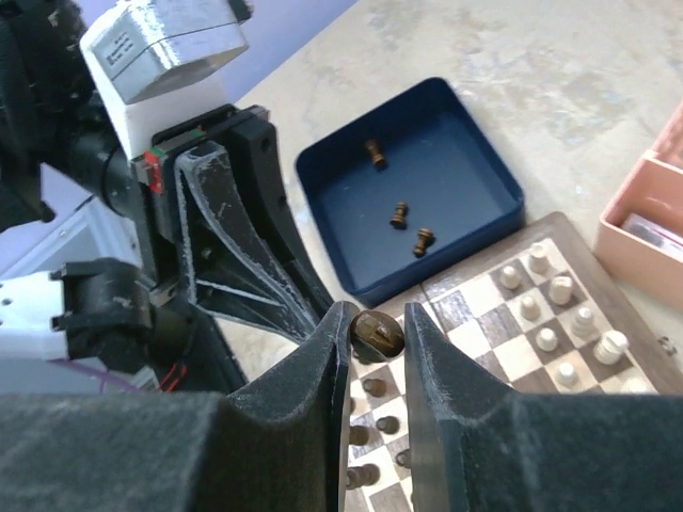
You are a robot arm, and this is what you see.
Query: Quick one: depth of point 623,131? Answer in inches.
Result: about 16.9 inches
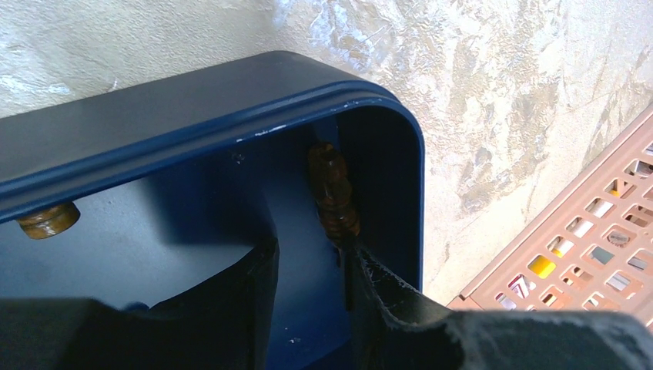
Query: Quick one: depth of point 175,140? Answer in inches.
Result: about 2.5 inches
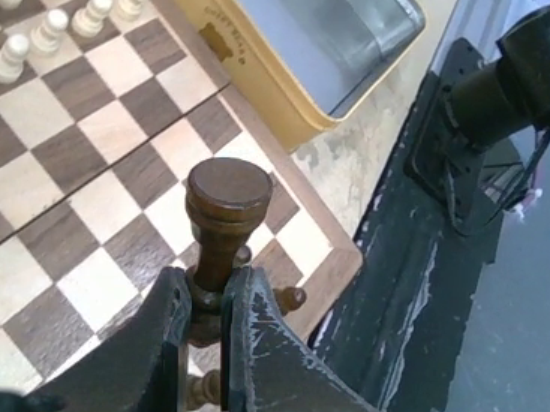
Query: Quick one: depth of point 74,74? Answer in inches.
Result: about 13.1 inches
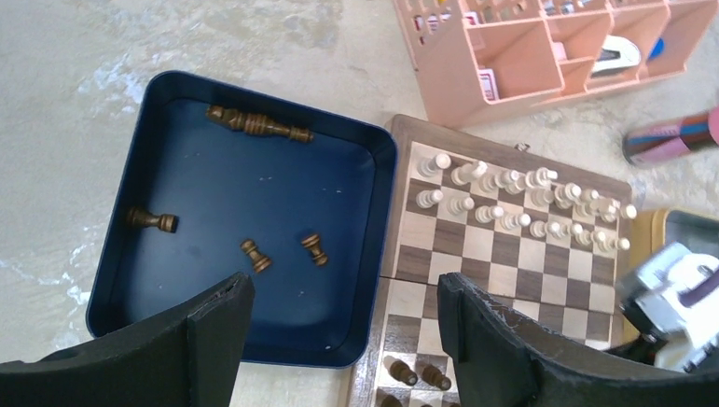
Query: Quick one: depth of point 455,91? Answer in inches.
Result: about 13.3 inches
